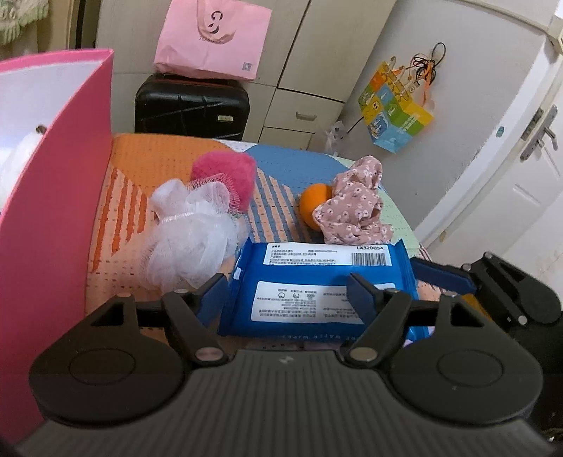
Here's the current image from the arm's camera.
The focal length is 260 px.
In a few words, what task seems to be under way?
Picking up items from a table, perhaps to sort them
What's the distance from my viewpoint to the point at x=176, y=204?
roughly 155 mm
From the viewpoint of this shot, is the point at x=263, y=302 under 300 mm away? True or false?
true
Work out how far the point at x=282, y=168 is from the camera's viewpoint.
roughly 307 mm
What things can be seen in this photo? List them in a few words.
Blue packet, pink bin, white mesh bundle, fuzzy pink item, orange round item, patterned cloth, black case, pink bag, colourful hanging bag, cabinets, door
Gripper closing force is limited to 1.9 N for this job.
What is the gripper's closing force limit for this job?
The closing force limit is 1.9 N.
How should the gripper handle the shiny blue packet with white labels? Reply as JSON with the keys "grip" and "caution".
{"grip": "close gently on opposite sides of the packet", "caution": "avoid squeezing hard or tearing the wrapping"}
